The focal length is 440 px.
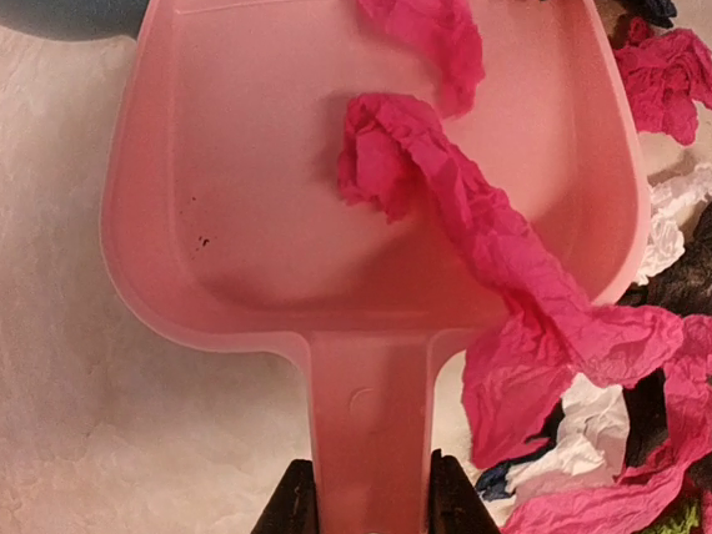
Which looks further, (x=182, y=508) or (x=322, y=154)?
(x=182, y=508)

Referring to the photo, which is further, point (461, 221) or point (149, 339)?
point (149, 339)

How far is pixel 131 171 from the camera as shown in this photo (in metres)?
0.12

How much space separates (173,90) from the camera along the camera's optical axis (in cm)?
13.0

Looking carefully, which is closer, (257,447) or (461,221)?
(461,221)

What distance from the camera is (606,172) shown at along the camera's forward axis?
0.10 meters

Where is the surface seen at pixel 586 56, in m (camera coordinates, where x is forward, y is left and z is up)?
(0.109, -0.068, 0.063)

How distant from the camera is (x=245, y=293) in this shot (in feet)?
0.40

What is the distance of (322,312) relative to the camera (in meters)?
0.12

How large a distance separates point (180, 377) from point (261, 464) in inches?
2.08

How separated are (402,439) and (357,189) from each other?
6.5 centimetres

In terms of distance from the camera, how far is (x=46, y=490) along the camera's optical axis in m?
0.20

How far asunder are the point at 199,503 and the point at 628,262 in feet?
0.67

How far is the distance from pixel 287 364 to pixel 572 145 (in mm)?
132

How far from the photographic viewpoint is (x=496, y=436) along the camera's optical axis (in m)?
0.08

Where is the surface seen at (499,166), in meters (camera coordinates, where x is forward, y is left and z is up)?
(0.121, -0.041, 0.029)

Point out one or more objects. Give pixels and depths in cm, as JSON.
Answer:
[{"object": "dustpan", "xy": [280, 208], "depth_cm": 12.5}]

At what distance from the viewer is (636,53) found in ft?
0.41
